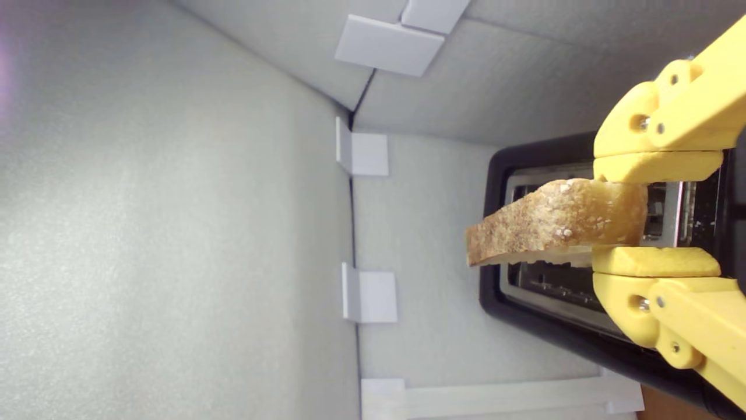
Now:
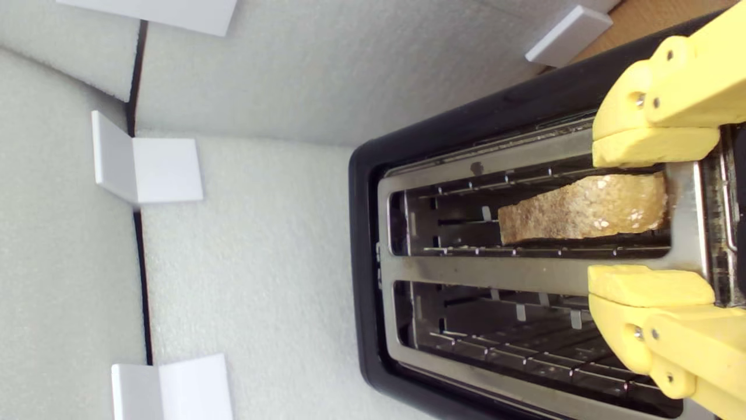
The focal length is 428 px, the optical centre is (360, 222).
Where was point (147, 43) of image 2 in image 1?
[373, 80]
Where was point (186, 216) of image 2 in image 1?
[377, 185]
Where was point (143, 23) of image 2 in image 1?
[374, 70]
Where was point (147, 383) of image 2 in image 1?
[354, 278]
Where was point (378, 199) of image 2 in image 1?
[506, 189]
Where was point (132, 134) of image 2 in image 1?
[351, 130]
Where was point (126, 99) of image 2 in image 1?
[352, 109]
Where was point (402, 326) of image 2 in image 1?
[511, 273]
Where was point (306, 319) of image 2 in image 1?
[444, 263]
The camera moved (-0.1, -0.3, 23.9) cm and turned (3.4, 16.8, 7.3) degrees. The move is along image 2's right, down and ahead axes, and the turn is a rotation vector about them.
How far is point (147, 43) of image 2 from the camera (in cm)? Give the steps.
In image 1: (373, 80)
Lens distortion: small
Without the rotation = (373, 80) rotated by (-3.4, -16.8, -7.3) degrees = (229, 110)
Disparity in x = 229 - 147 = 82 px
Pixels from centre = 229 - 360 = -131 px
Depth = (focal length · move right - pixels from centre · move ahead) / disparity = (428 · (-0.1) - (-131) · 23.9) / 82 = (-42.8 - (-3130.9)) / 82 = 3088.1 / 82 = 37.7 cm
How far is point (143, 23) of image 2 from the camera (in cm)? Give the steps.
In image 1: (374, 70)
Lens distortion: small
Without the rotation = (374, 70) rotated by (-3.4, -16.8, -7.3) degrees = (229, 100)
Disparity in x = 229 - 143 = 86 px
Pixels from centre = 229 - 360 = -131 px
Depth = (focal length · move right - pixels from centre · move ahead) / disparity = (428 · (-0.1) - (-131) · 23.9) / 86 = (-42.8 - (-3130.9)) / 86 = 3088.1 / 86 = 35.9 cm
